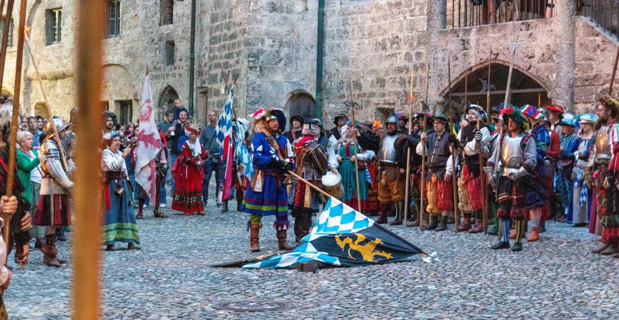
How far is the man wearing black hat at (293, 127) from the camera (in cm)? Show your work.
Opposite edges: (301, 116), (291, 143)
Real size ≈ 38.4 cm
Size in pixels = sqrt((301 - 291)^2 + (143 - 116)^2) = 29 px
Focal length ≈ 810 px
Depth = focal length * real size / size in pixels = 810 * 38.4 / 29 = 1072.6 cm
